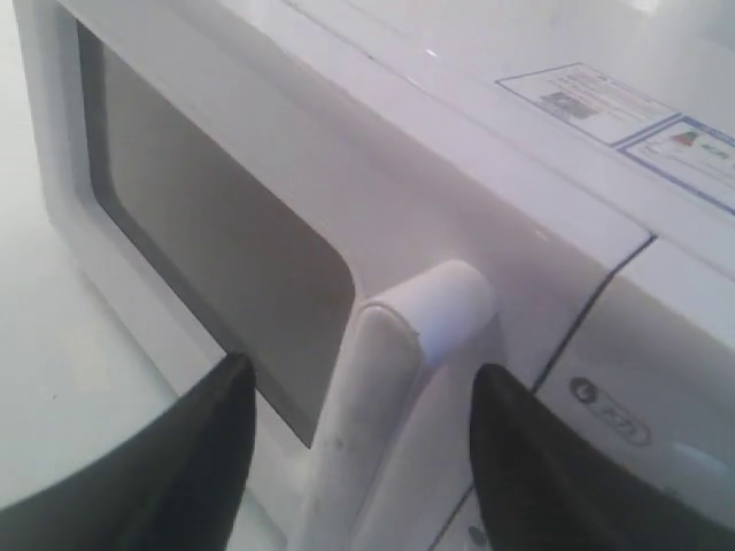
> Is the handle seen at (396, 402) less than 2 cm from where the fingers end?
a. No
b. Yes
b
